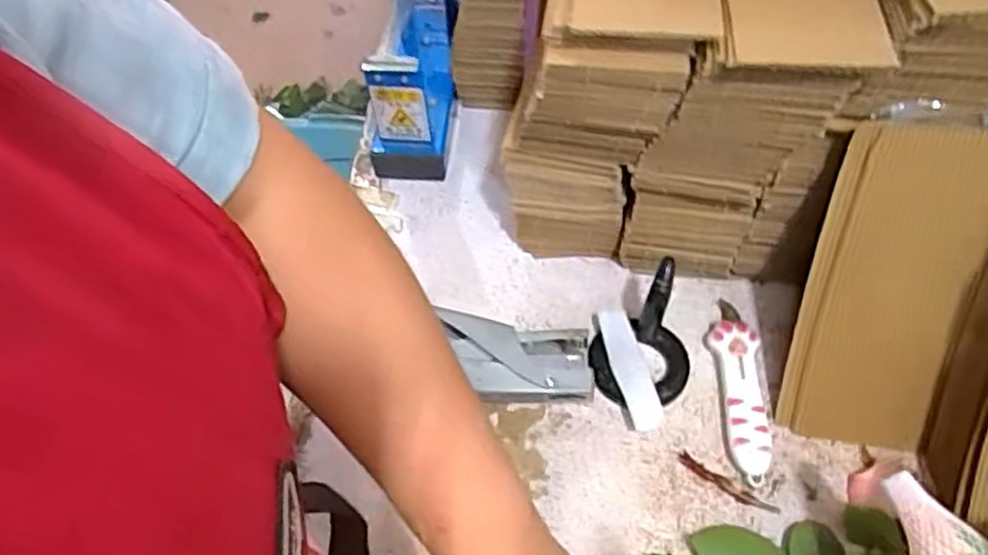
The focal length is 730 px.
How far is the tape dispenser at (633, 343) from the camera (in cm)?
49.5
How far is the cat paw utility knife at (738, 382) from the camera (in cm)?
50.6
